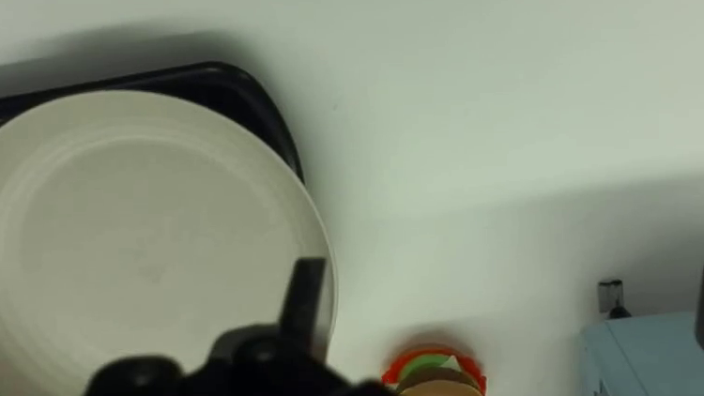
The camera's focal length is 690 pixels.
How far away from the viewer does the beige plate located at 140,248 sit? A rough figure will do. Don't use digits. forty-seven centimetres
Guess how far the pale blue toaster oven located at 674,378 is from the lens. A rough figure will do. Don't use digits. forty-two centimetres
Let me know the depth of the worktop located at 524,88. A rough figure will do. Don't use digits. forty-four centimetres
